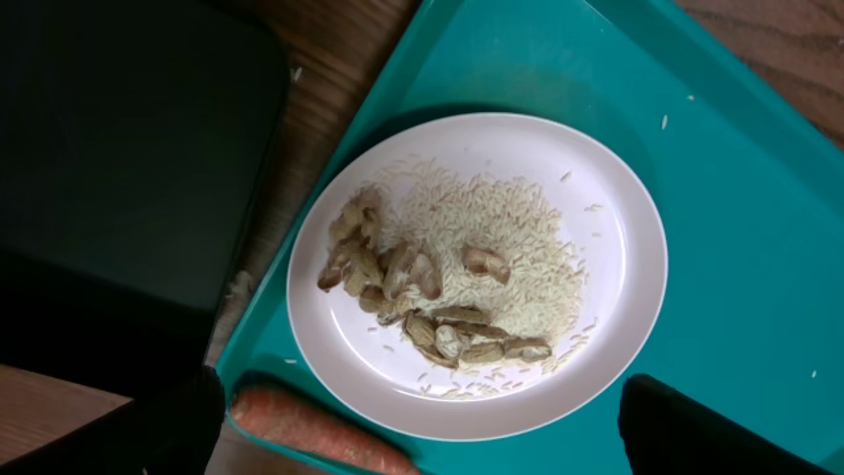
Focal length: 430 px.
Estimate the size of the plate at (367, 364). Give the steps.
Physical size ~ 18.3 cm
Edge pixels: (288, 277), (666, 277)
Apparent size = 666 - 288 = 378 px
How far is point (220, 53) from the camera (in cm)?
18.0
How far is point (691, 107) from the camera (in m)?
0.197
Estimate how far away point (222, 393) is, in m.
0.097
